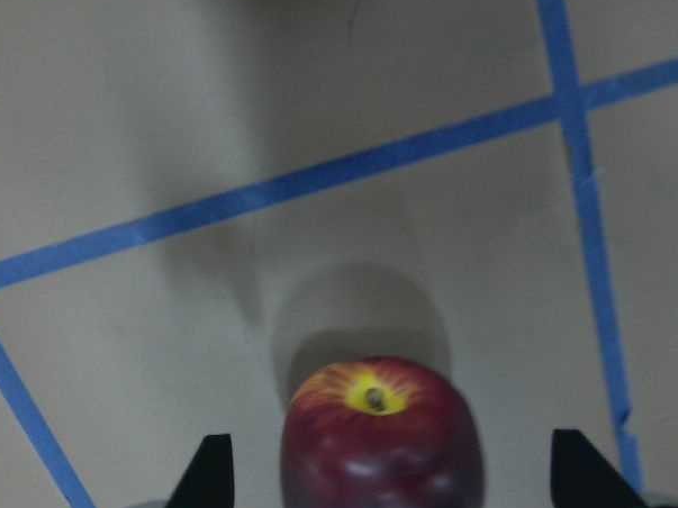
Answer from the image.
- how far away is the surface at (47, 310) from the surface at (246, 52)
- 12.3cm.
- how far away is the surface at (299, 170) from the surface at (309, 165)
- 0.4cm.
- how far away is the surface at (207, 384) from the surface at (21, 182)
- 10.2cm.
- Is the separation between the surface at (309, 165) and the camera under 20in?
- Yes.
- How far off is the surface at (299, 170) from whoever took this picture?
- 19.2cm.
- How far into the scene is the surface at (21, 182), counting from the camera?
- 18.6cm.
